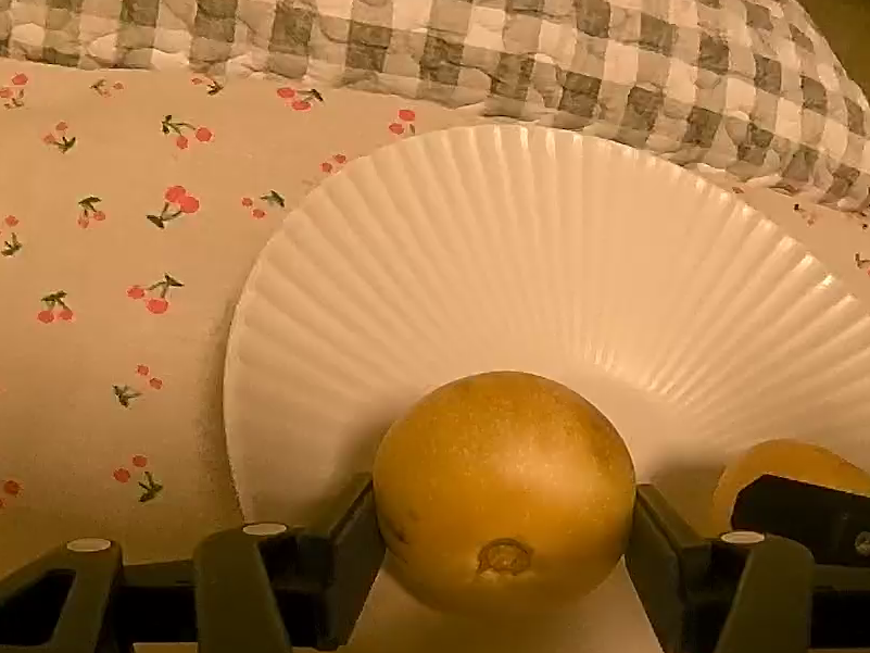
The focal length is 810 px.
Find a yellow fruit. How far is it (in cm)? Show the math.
Pixel: (505, 492)
Opposite edges: (483, 372), (529, 617)
Size in the image = √((529 - 483)² + (617 - 372)²) = 249 px
True size ≈ 4.4 cm
Distance from the camera = focal length × true size / size in the image = 810 × 4.4 / 249 = 14.3 cm
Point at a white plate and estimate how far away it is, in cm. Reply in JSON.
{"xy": [528, 242], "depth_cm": 25.3}
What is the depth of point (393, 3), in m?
0.300
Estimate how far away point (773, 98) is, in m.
0.361
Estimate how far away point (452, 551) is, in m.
0.132
